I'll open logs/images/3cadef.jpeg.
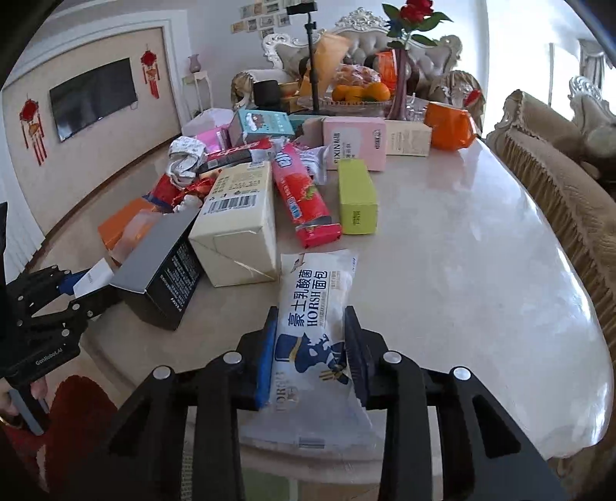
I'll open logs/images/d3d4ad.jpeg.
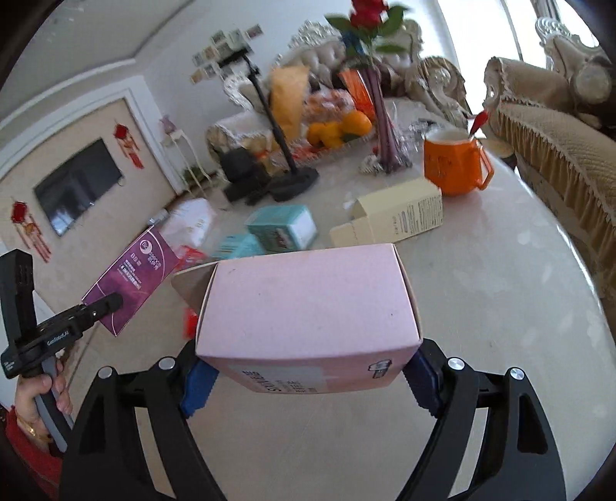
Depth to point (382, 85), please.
Approx. 130.6 centimetres
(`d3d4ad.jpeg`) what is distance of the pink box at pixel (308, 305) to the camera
Approx. 7.8 centimetres
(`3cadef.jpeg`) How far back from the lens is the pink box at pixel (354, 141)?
Approx. 25.1 centimetres
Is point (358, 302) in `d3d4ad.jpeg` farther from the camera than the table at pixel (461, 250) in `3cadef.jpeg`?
No
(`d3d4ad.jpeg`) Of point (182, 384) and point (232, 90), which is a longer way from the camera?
Point (232, 90)
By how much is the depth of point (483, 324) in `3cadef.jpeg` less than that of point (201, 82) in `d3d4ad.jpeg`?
214.6 centimetres
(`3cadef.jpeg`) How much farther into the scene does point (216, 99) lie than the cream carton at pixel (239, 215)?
Approx. 262.6 centimetres
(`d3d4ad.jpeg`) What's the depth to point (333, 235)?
Approx. 25.4 centimetres
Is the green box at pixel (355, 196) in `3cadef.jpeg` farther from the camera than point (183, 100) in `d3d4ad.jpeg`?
No
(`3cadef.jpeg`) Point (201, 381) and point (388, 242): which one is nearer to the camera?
Point (201, 381)
